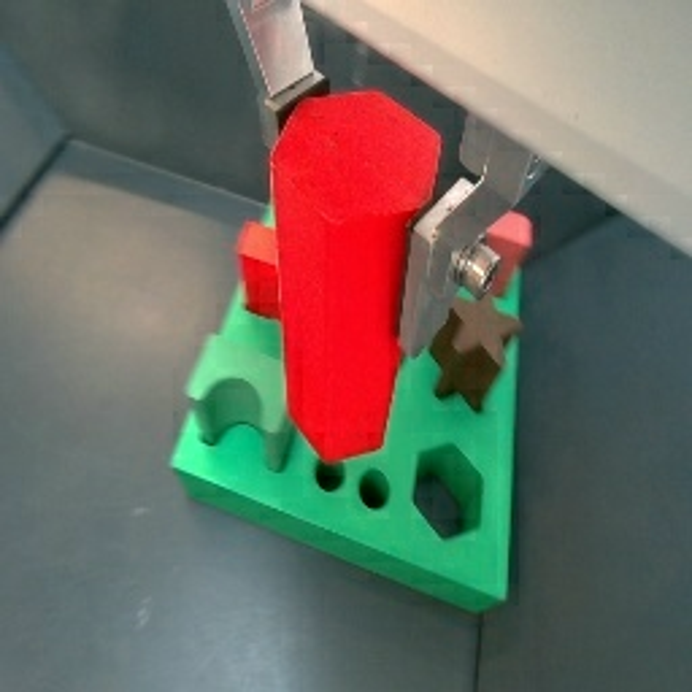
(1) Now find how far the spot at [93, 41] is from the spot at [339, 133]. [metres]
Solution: 0.404
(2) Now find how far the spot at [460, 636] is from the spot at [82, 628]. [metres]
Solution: 0.263
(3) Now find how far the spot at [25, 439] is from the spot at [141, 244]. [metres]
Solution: 0.168
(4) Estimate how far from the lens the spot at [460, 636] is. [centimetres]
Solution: 30.1
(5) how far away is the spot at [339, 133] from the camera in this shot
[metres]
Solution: 0.138
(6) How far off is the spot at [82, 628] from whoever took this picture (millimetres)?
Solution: 283
